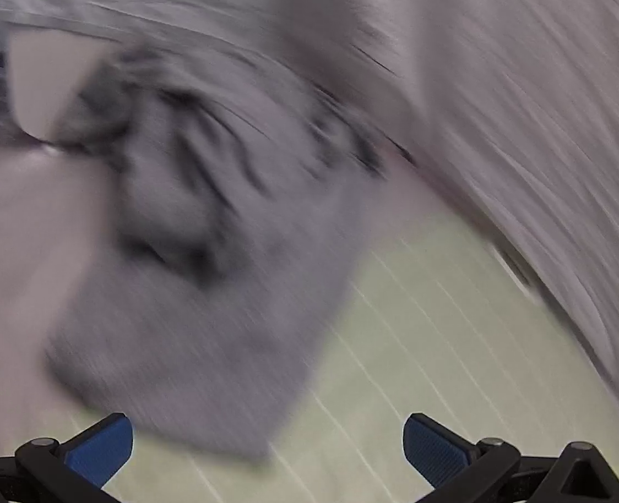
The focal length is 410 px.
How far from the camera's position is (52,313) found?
0.210 meters

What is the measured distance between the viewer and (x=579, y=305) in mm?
442

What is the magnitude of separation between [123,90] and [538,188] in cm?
45.4

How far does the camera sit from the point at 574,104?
0.379 metres

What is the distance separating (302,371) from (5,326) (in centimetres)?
19.0

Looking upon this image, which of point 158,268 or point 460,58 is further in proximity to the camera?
point 460,58

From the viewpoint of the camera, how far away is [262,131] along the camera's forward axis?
0.974 ft

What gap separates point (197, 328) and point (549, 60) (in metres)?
0.460

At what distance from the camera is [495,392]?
12.60 inches

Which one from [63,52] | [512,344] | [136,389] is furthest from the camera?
[512,344]

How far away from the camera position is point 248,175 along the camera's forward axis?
280mm

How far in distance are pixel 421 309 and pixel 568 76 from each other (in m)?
0.329

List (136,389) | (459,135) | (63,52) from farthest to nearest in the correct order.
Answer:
1. (459,135)
2. (63,52)
3. (136,389)

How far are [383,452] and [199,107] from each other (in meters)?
0.273

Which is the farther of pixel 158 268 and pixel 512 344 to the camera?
pixel 512 344

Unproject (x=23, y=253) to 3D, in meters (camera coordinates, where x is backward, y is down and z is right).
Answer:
(-0.223, -0.005, -0.186)

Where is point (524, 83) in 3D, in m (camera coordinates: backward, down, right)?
(-0.400, -0.201, 0.250)

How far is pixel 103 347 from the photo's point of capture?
8.11 inches

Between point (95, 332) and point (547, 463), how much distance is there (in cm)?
22.7

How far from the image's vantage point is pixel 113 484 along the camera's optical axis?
16.9cm

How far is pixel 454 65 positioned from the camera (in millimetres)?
429

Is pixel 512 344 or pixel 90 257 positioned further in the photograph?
pixel 512 344

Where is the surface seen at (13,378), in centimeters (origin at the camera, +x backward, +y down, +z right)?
(-17.7, 6.7, -16.5)
